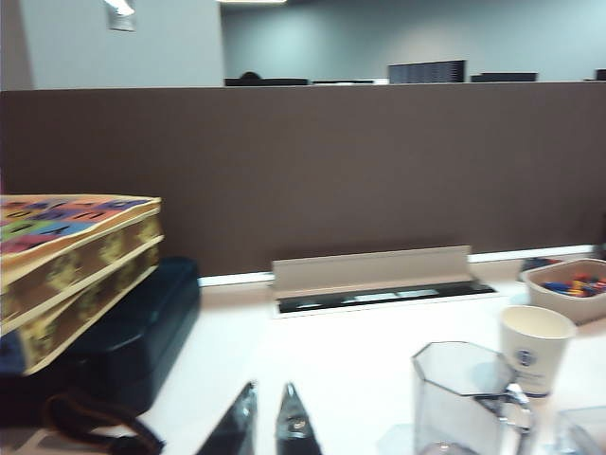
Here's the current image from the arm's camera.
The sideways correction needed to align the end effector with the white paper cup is 21.9 centimeters to the right.
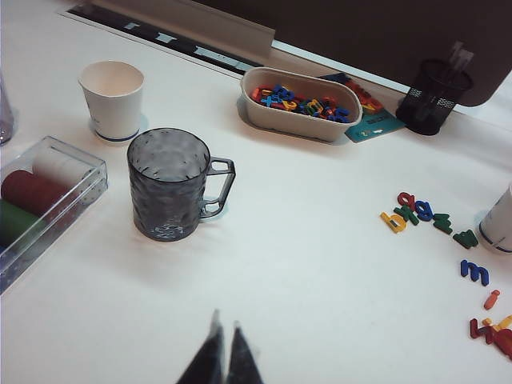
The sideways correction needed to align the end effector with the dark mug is 9.7 centimeters to the left.
